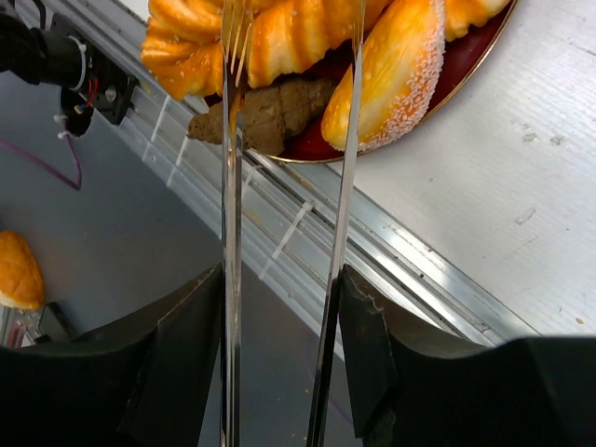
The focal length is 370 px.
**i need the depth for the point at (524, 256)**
25.2 cm.

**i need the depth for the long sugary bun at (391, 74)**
21.5 cm.

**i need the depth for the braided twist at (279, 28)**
24.6 cm.

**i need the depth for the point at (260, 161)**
36.6 cm.

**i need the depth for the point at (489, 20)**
23.7 cm.

